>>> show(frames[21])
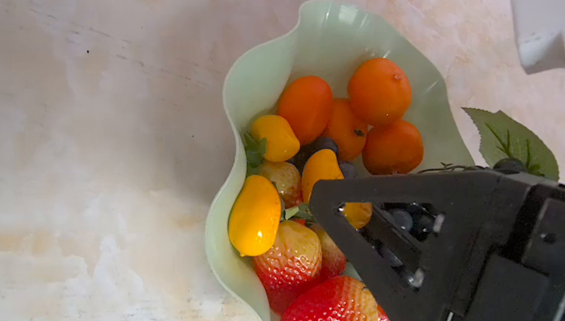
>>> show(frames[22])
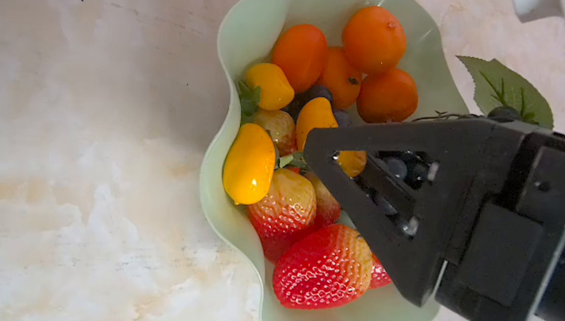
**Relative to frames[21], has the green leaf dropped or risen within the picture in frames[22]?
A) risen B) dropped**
A)

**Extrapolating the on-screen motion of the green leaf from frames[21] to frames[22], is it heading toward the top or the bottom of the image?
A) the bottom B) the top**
B)

